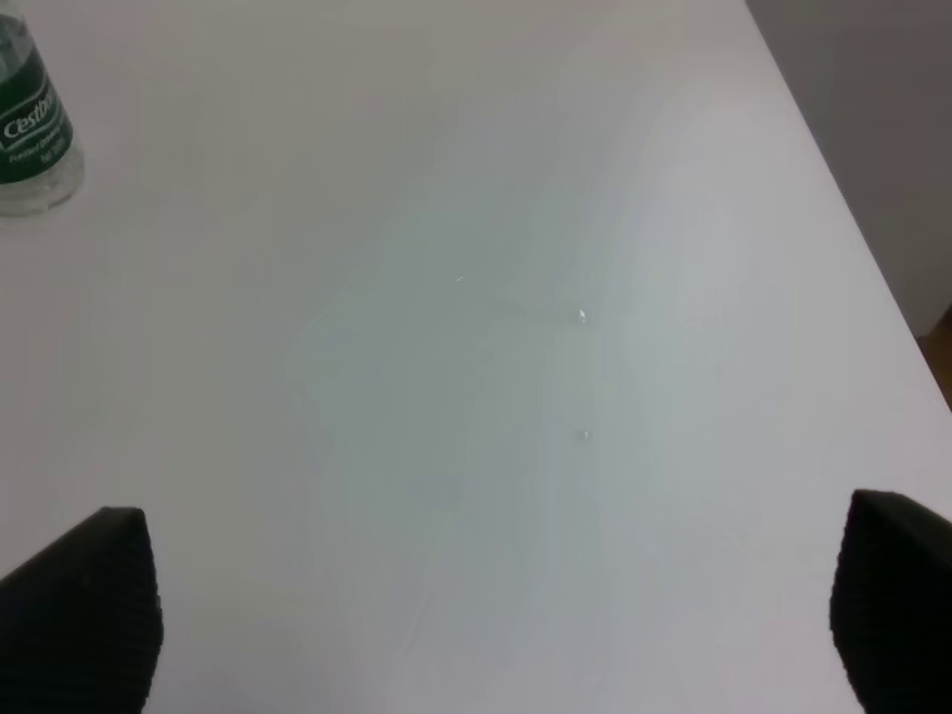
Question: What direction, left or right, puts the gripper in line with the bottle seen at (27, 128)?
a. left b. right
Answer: a

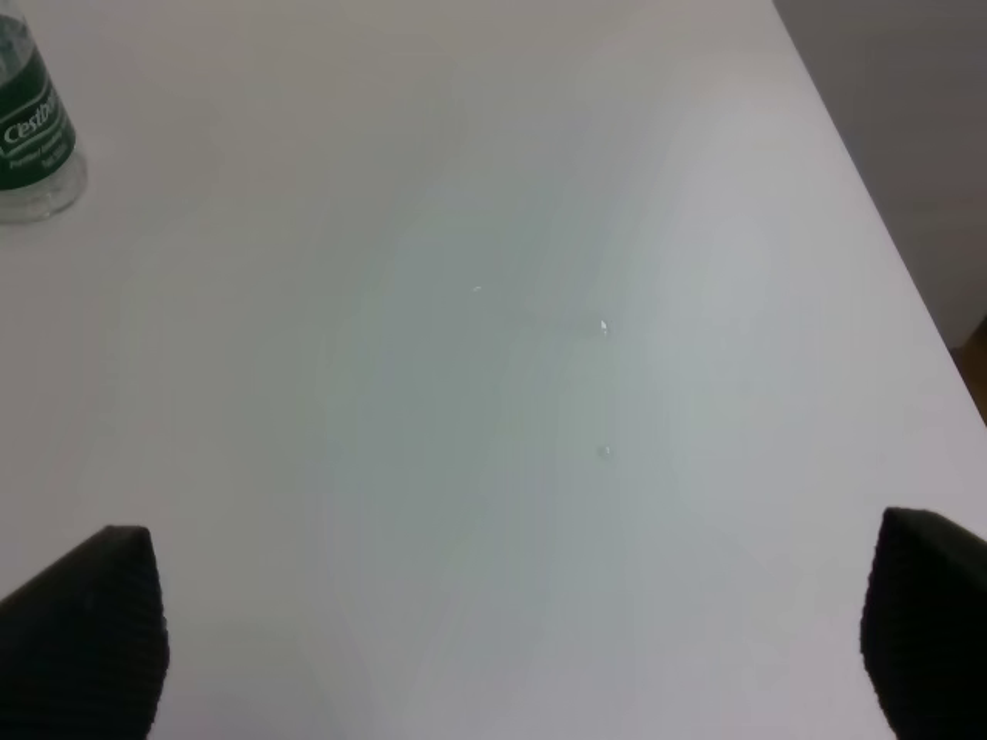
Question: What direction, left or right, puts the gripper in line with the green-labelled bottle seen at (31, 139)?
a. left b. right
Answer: a

